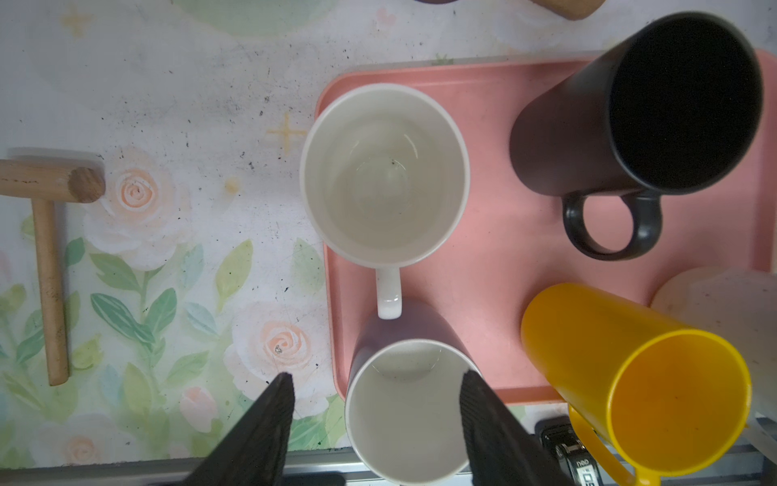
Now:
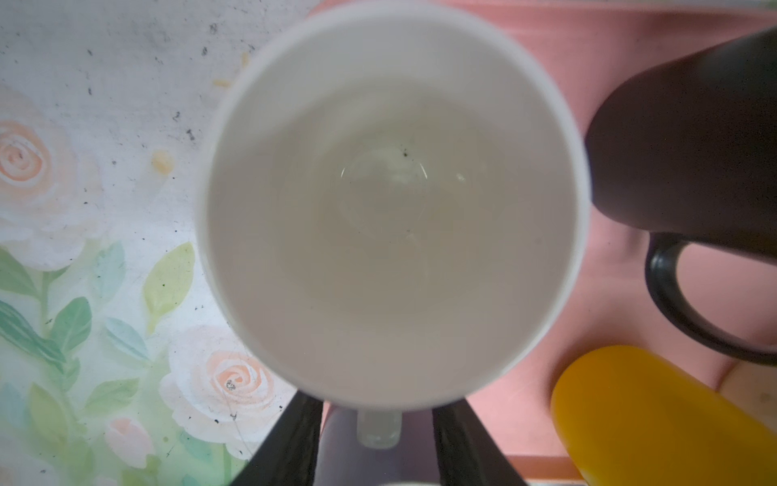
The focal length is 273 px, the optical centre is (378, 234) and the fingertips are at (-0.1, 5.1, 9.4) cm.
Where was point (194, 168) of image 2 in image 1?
[253, 187]
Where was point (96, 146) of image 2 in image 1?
[189, 179]
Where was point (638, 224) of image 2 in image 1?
[554, 192]
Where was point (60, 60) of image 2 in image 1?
[170, 127]
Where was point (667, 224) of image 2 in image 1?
[569, 187]
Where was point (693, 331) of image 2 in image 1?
[593, 252]
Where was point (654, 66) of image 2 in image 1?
[542, 93]
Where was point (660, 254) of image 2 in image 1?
[570, 208]
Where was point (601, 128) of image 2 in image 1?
[519, 132]
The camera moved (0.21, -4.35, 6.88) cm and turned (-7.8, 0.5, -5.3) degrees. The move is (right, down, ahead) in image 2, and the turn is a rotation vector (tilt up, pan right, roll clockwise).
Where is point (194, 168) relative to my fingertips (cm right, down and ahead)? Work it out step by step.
Same point in image 1: (253, 187)
Lens distortion: small
Without the rotation = (253, 187) rotated by (7.8, -0.5, 5.3) degrees = (252, 135)
Disparity in x = 252 - 194 = 58 px
Pixels from centre = 252 - 378 = -126 px
Depth = (focal length × move right - pixels from centre × move ahead) / disparity = (273 × 0.21 - (-126) × 6.88) / 58 = (57.33 - (-866.88)) / 58 = 924.21 / 58 = 15.9 cm
Right of the camera ≈ -10.7 cm
Down from the camera ≈ -3.6 cm
From the fingertips = (right, down, depth) - fingertips = (-10.7, -3.6, 15.9) - (-0.1, 5.1, 9.4) = (-10.6, -8.7, 6.5) cm
Would closing now pinch that exact spot? no
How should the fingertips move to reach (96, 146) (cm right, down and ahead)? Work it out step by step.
Same point in image 1: (189, 179)
Lens distortion: small
Without the rotation = (189, 179) rotated by (7.8, -0.5, 5.3) degrees = (185, 120)
Disparity in x = 185 - 96 = 89 px
Pixels from centre = 185 - 378 = -193 px
Depth = (focal length × move right - pixels from centre × move ahead) / disparity = (273 × 0.21 - (-193) × 6.88) / 89 = (57.33 - (-1327.84)) / 89 = 1385.17 / 89 = 15.6 cm
Right of the camera ≈ -16.1 cm
Down from the camera ≈ -4.7 cm
From the fingertips = (right, down, depth) - fingertips = (-16.1, -4.7, 15.6) - (-0.1, 5.1, 9.4) = (-16.0, -9.8, 6.2) cm
Would closing now pinch that exact spot? no
